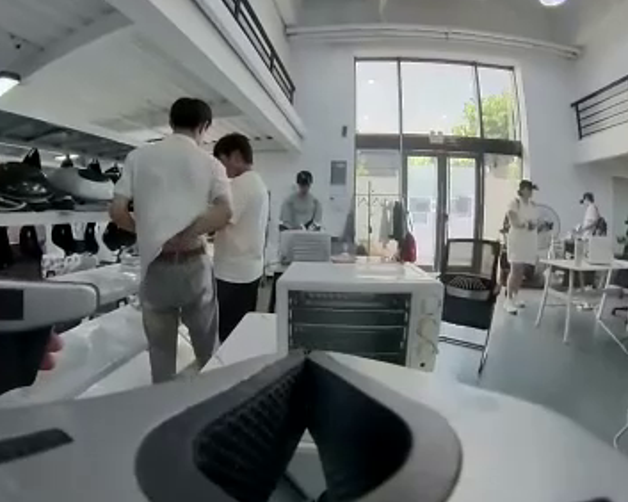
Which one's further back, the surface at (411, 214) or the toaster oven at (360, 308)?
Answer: the surface at (411, 214)
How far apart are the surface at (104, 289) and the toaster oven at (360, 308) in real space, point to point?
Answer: about 1.45 meters
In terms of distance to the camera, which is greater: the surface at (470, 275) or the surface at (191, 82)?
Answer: the surface at (191, 82)
